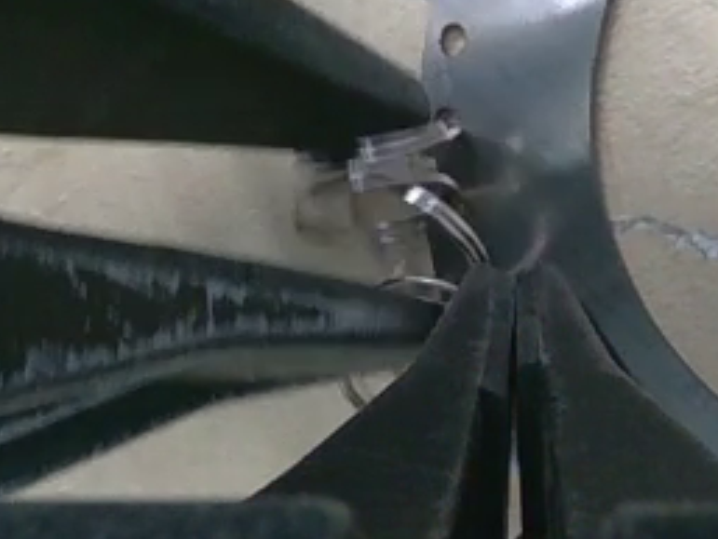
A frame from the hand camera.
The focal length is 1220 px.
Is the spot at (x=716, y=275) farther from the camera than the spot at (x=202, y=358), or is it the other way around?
the spot at (x=716, y=275)
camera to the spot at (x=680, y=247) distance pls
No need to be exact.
roughly 6 inches
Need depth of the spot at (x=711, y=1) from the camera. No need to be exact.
roughly 6 inches
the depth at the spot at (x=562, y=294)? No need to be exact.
roughly 5 inches
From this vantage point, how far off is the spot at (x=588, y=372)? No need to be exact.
roughly 4 inches
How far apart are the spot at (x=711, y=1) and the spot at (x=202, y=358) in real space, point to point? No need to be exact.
roughly 3 inches
